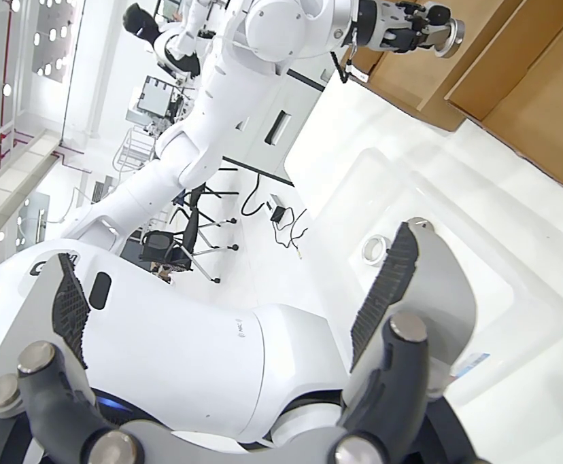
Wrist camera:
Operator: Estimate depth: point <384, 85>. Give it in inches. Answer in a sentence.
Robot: Along the camera's viewing axis, point <384, 85> is 25.5 inches out.
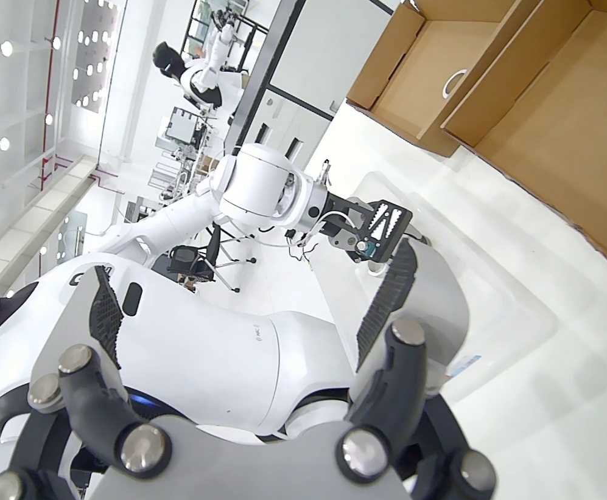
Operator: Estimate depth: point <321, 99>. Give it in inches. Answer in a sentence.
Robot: Along the camera's viewing axis, point <321, 99> is 41.8 inches out.
